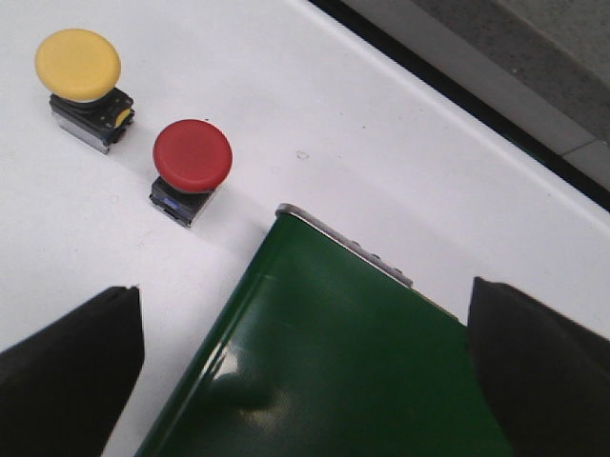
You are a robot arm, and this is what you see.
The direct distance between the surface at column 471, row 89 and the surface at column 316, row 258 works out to 22.3 cm.
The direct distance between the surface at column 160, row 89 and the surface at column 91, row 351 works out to 26.4 cm.
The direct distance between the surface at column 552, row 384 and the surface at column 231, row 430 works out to 16.7 cm.
